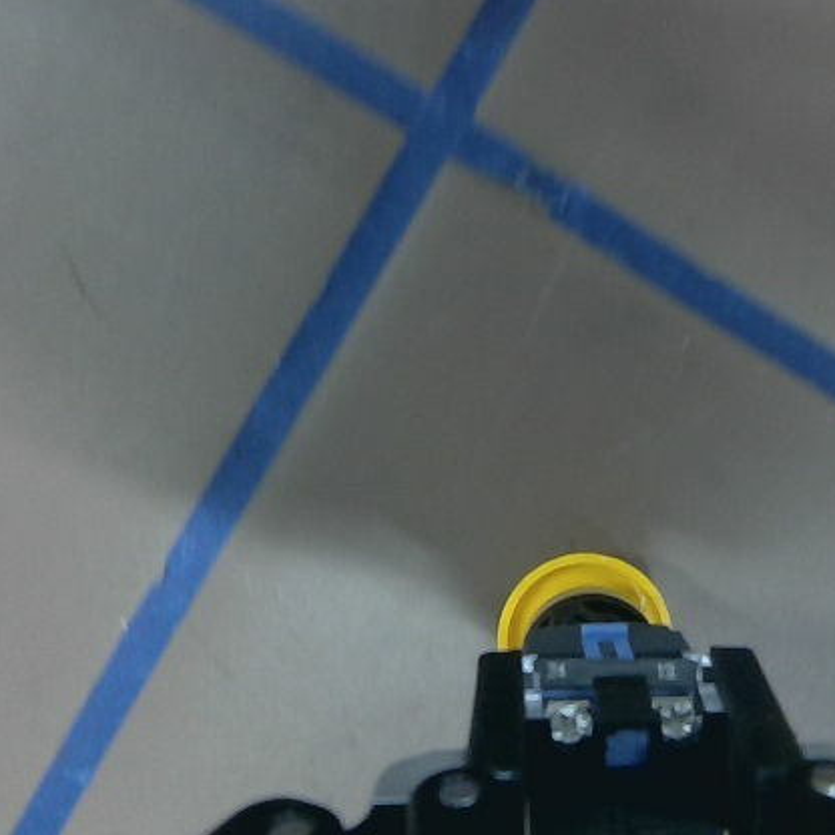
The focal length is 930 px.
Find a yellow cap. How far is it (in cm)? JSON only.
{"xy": [575, 575], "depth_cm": 21.3}
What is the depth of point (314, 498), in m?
0.227
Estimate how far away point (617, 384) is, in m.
0.231
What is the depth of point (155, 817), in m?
0.229
